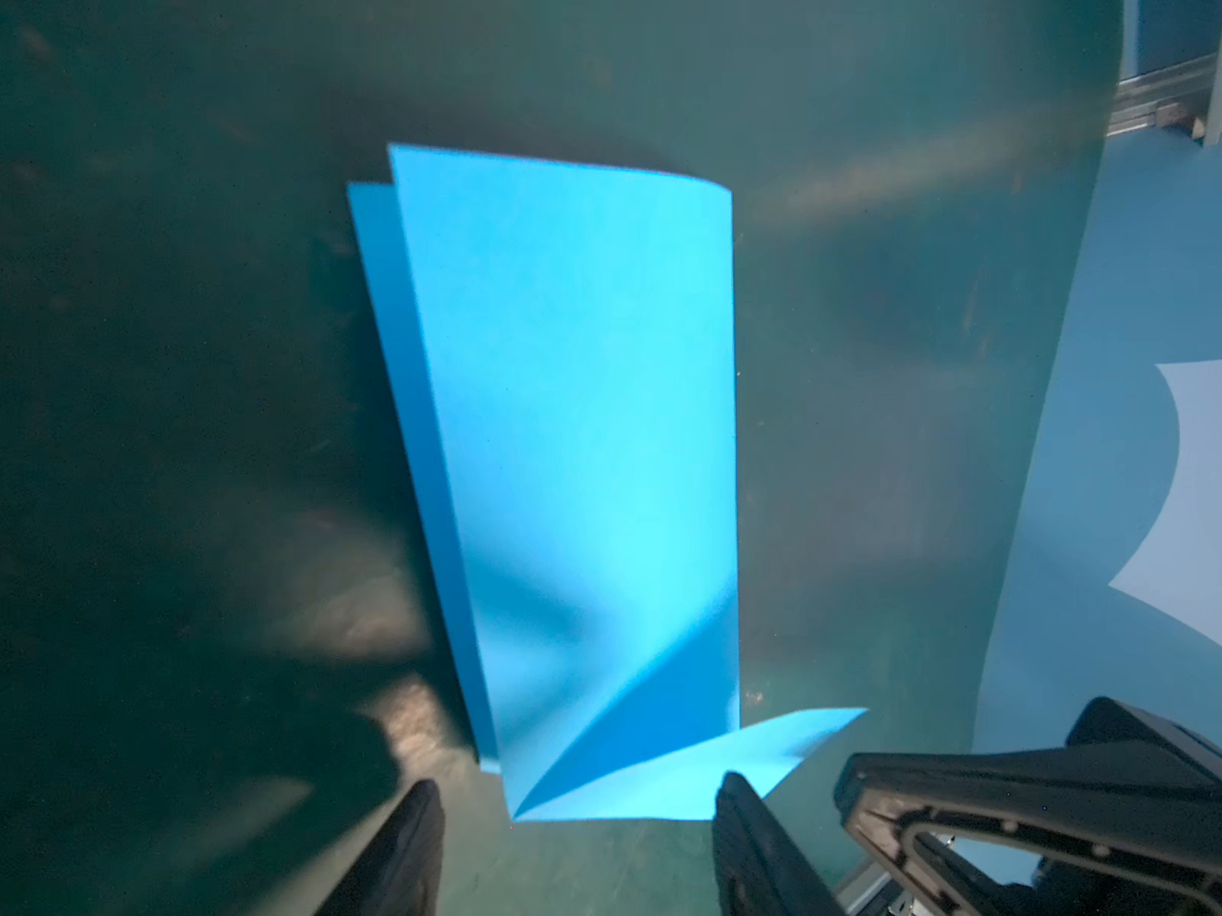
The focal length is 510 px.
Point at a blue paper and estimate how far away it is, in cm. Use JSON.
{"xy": [553, 280], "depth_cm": 9.4}
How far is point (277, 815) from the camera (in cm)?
8.6
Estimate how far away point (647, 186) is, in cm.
10.4
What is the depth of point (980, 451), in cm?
37.5
